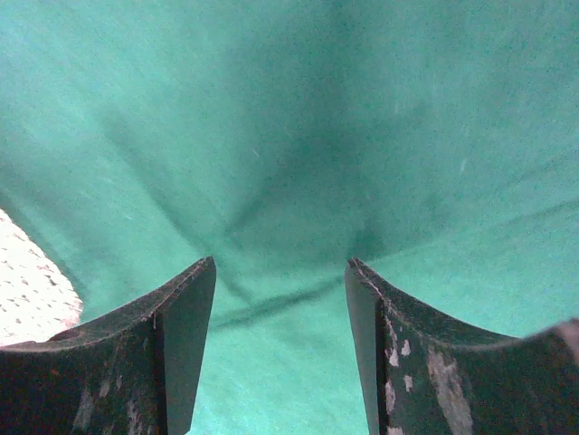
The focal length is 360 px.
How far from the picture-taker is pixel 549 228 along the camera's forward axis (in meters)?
0.15

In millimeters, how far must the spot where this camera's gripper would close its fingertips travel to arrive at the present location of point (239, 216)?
28

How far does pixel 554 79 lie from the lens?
0.380ft

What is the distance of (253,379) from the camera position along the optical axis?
0.721 feet

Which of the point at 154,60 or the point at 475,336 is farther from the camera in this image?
the point at 154,60

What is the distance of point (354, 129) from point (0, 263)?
0.18m

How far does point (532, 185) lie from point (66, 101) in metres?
0.18

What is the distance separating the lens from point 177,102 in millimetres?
129

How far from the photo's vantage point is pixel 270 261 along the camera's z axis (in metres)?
0.17

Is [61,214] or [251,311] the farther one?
[251,311]

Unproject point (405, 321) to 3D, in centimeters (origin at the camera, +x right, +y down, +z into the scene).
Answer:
(2.5, 2.3, 7.9)

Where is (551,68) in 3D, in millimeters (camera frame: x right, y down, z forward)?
(84, -49, 114)

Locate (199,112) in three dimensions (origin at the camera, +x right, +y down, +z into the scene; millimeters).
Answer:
(-34, -40, 131)

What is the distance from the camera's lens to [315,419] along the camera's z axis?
240 millimetres

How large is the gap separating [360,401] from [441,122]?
17.9 centimetres

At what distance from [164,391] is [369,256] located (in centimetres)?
10.1

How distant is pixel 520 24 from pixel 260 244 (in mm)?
123

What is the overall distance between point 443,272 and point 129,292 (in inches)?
6.20

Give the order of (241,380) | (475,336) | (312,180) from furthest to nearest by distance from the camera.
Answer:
(241,380), (312,180), (475,336)

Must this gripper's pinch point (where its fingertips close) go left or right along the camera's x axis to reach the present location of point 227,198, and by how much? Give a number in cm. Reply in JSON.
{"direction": "left", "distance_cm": 2.2}

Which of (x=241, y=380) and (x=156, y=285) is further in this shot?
(x=241, y=380)

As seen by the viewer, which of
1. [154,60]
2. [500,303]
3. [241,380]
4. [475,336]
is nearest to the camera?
[475,336]

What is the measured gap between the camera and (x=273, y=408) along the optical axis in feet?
0.77

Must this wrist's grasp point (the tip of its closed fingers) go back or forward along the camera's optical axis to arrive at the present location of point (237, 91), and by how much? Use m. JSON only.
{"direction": "back", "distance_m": 0.024}

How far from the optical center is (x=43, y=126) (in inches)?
5.43

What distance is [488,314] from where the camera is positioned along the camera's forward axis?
17.4 centimetres

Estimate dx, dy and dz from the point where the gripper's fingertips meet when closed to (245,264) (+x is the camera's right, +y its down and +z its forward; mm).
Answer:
(-16, 1, 20)
